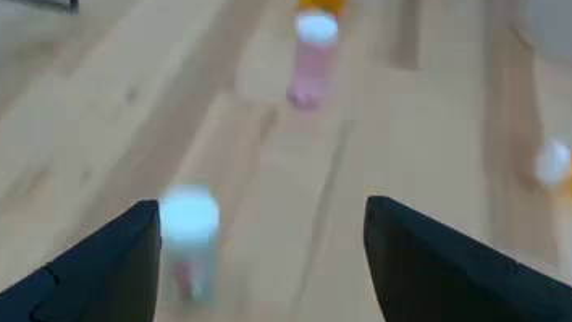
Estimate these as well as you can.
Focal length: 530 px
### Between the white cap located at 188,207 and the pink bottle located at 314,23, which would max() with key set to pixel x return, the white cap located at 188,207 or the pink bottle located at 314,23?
the pink bottle

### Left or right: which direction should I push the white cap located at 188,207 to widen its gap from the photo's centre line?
left

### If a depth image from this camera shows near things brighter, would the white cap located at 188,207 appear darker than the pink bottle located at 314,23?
no

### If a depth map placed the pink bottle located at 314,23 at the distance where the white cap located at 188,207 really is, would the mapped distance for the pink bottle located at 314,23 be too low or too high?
too low

